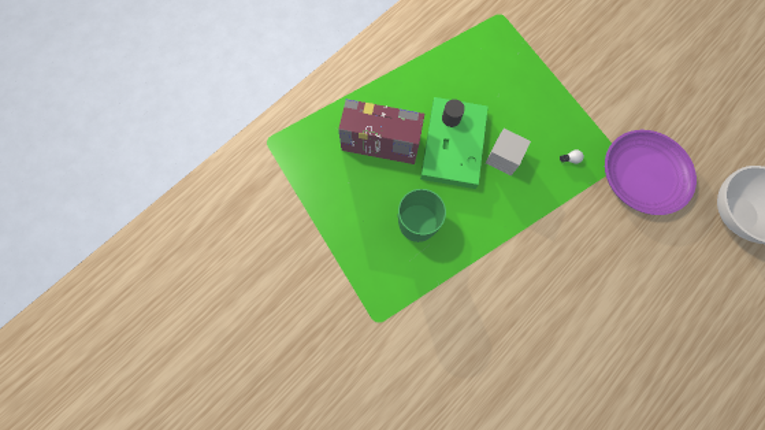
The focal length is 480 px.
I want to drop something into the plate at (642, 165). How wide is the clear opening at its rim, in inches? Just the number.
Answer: 6
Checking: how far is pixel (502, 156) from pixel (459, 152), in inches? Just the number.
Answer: 3
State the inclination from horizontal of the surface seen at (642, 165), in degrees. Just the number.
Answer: 0
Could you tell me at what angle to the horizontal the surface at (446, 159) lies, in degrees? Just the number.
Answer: 0
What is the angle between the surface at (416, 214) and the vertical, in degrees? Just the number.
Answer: 89
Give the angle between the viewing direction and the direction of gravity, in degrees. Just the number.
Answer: 16
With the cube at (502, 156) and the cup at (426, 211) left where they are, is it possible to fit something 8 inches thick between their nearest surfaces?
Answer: No
